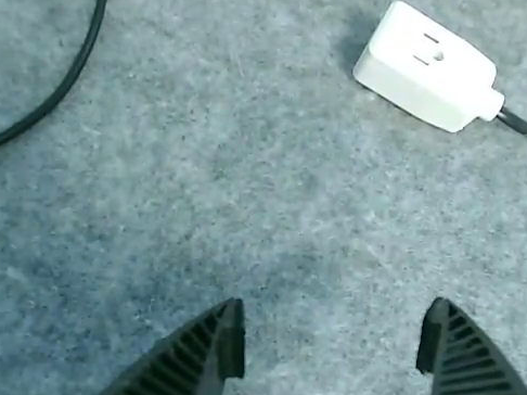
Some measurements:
Q: Could you tell me whether the plug at (415,62) would fit into a gap 60 mm wide?
A) Yes
B) No
A: A)
Q: Where along the depth axis is the plug at (415,62), counting from the camera?
A) 304 mm
B) 492 mm
C) 187 mm
A: C)
Q: Can you estimate how long the plug at (415,62) is?
A) 13 mm
B) 58 mm
C) 27 mm
A: B)
